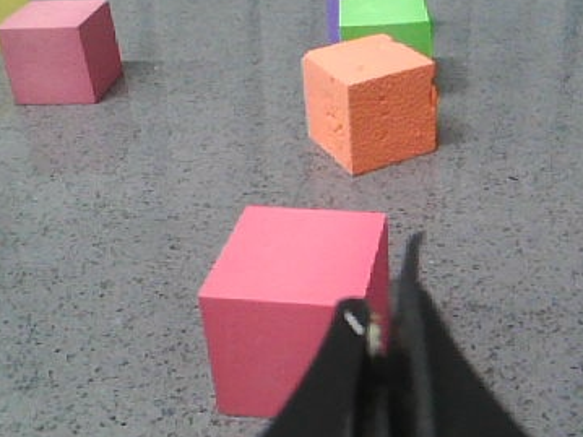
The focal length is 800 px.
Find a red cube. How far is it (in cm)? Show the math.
Location: (59, 46)
Edges: (2, 53), (118, 50)
Size in the image = sqrt((118 - 2)^2 + (53 - 50)^2) = 116 px
True size ≈ 8.1 cm
Distance from the camera = focal length * true size / size in the image = 800 * 8.1 / 116 = 55.9 cm
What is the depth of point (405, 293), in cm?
11.2
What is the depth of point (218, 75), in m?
0.625
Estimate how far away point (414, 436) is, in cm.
7.9
